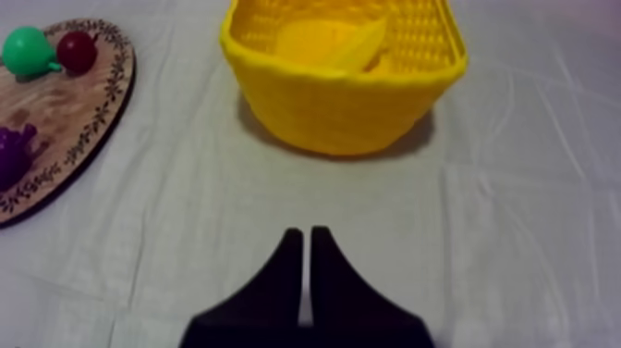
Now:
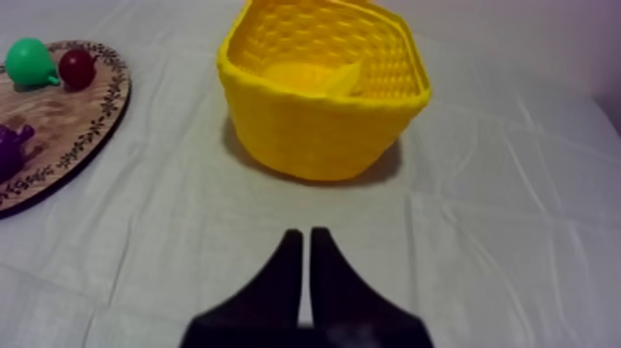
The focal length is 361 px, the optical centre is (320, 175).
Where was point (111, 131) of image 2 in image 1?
[117, 117]
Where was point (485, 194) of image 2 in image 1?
[523, 162]
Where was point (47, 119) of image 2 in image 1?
[51, 110]
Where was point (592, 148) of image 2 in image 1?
out of view
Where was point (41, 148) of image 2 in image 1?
[47, 143]
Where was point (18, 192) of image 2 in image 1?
[27, 196]
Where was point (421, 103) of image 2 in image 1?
[457, 74]
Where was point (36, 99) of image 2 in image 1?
[39, 89]
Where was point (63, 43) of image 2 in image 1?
[62, 24]
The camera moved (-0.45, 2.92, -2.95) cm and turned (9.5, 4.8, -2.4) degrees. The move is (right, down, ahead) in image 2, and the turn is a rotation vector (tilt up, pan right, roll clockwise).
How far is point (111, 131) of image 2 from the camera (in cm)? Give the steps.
Same point in image 1: (117, 117)
Lens distortion: too large to triangulate
Depth by eye ≈ 32.7 cm
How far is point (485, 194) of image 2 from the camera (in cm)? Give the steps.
Same point in image 1: (523, 162)
Lens distortion: too large to triangulate
Depth by eye ≈ 36.9 cm
